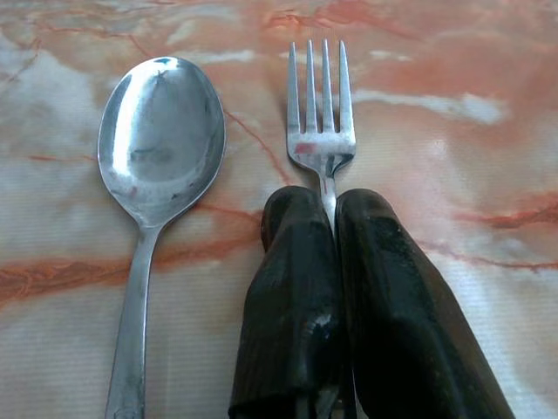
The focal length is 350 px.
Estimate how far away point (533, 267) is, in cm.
9.7
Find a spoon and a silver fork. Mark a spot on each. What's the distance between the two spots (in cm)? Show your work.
Spoon: at (161, 133), depth ≈ 12.0 cm
Silver fork: at (323, 152), depth ≈ 11.7 cm
Gap across the image ≈ 5.5 cm
Depth gap = 12.0 - 11.7 = 0.3 cm
Straight-line distance = √(gap across the image² + depth gap²) = √(5.5² + 0.3²) = 5.5 cm
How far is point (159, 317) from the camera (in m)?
0.09
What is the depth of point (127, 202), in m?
0.11
